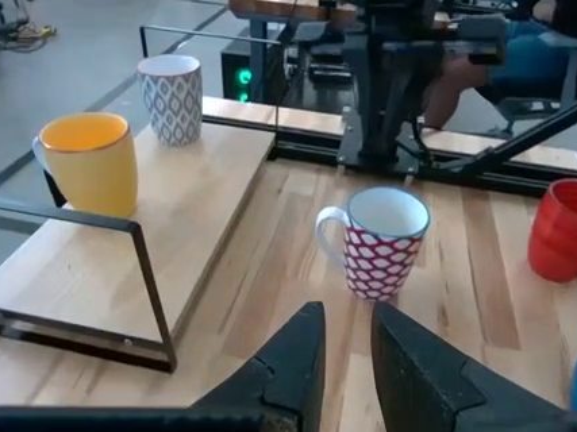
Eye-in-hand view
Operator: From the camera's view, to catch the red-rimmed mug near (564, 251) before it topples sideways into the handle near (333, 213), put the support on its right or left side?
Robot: left
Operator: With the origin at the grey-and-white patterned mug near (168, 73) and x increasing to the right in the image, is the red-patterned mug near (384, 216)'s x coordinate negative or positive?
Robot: positive
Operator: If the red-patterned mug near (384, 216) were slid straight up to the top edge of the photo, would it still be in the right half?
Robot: yes
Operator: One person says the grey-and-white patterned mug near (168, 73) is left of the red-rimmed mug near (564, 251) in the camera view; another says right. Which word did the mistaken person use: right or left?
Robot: right
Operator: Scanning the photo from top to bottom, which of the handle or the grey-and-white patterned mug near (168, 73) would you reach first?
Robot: the grey-and-white patterned mug
